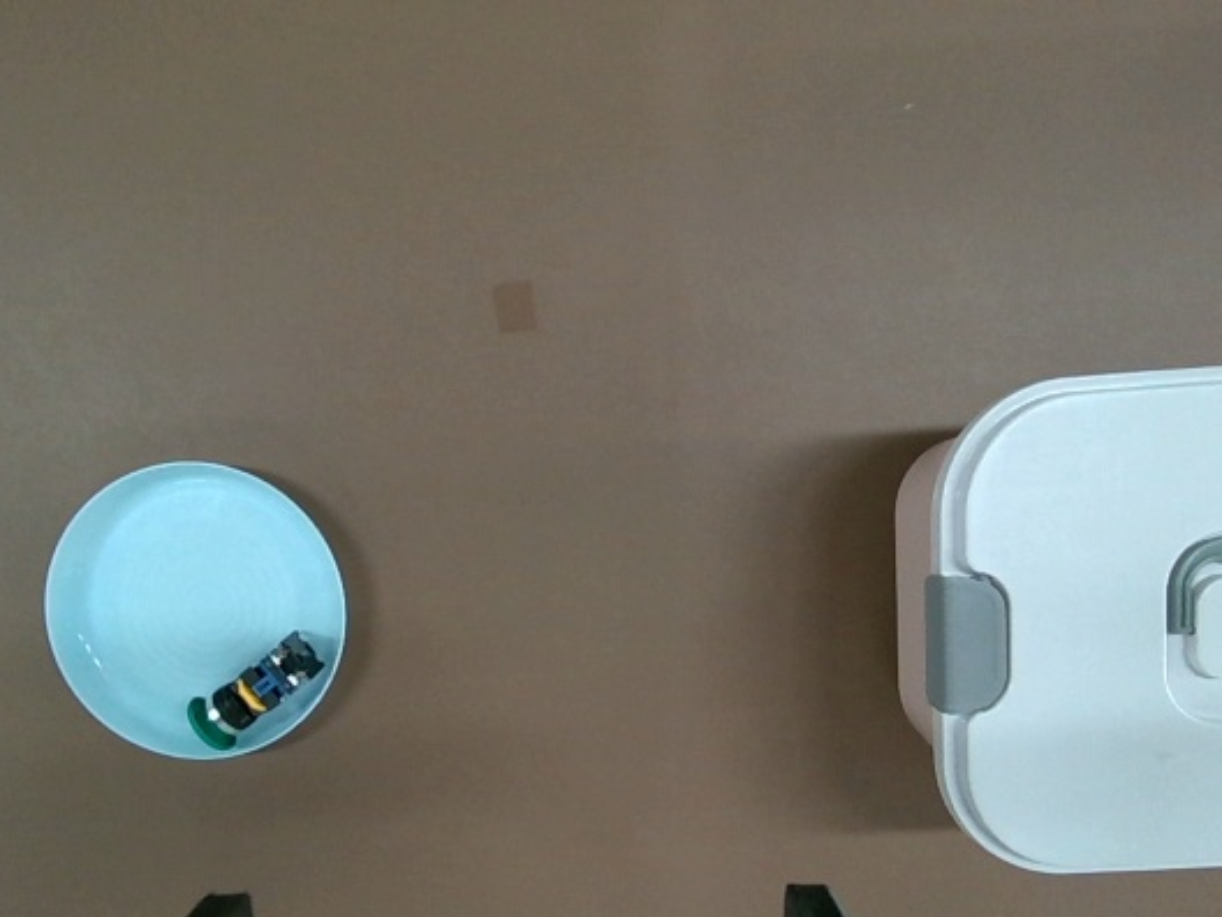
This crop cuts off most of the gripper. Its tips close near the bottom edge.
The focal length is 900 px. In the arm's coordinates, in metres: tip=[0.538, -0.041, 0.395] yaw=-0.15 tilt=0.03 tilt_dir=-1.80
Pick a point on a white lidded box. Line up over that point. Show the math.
White lidded box: pixel (1130, 628)
Where the gripper would land: (567, 588)
Error right in the image ~ 0.264 m
Error up in the image ~ -0.001 m
Image right, in the arm's axes = (cos(yaw), sin(yaw)) = (cos(-0.15), sin(-0.15)) = (0.989, -0.149)
Image up, in the arm's axes = (-sin(yaw), cos(yaw)) = (0.149, 0.989)
Move = error right * image right + error up * image up = 0.264 * (0.989, -0.149) + (-0.001) * (0.149, 0.989) = (0.261, -0.040) m
Goal = tip + move = (0.538, -0.041) + (0.261, -0.040) = (0.799, -0.081) m
Distance to move = sqrt(0.261**2 + (-0.040)**2) = 0.264 m
Lined up already (within 0.02 m)? 0.264 >= 0.02, so no
